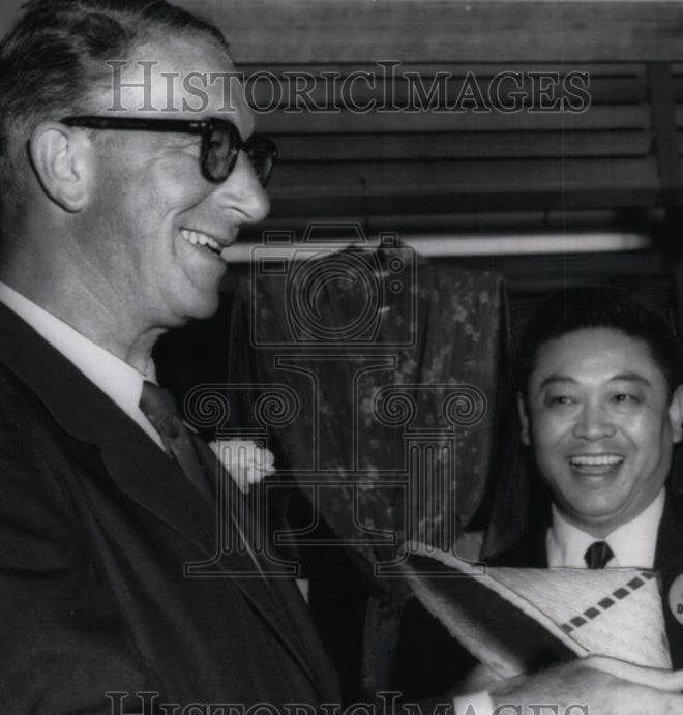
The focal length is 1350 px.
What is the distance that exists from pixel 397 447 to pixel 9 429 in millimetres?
759

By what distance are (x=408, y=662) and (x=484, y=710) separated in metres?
0.28

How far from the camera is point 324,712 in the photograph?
2421 millimetres

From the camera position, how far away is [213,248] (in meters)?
2.57

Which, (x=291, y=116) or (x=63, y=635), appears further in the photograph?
(x=291, y=116)

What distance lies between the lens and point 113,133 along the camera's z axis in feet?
8.11

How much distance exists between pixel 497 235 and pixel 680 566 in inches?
29.0

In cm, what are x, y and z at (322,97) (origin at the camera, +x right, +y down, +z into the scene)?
(-4, -52, 270)

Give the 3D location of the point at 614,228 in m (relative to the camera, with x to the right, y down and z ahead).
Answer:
(0.54, -0.26, 2.69)

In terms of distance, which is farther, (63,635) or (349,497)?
(349,497)

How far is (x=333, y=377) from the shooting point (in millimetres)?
2642

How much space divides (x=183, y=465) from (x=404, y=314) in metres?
0.54

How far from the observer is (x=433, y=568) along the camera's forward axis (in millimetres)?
2580

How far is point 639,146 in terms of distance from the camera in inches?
107

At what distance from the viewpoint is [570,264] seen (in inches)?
105

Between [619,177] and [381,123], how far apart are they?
487mm

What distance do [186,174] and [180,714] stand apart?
3.20ft

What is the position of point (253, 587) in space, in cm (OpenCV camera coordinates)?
(-16, 41, 240)

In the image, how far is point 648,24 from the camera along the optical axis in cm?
275

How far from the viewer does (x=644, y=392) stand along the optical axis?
262 cm
